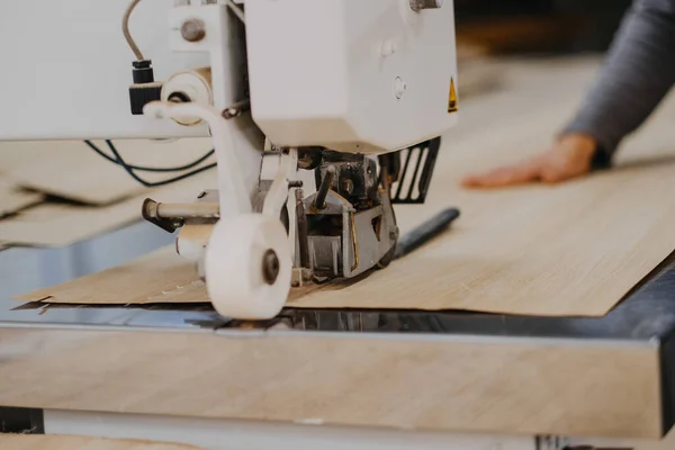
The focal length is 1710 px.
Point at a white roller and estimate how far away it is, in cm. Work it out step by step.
Position in the image: (248, 267)
Edge pixels: (246, 318), (248, 214)
Size in pixels = √((248 - 246)² + (318 - 214)²) = 104 px
True size ≈ 9.5 cm
Distance = focal length · true size / size in pixels = 1710 · 9.5 / 104 = 156.2 cm
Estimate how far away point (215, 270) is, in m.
1.542
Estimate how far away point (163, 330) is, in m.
1.613
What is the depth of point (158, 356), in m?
1.617
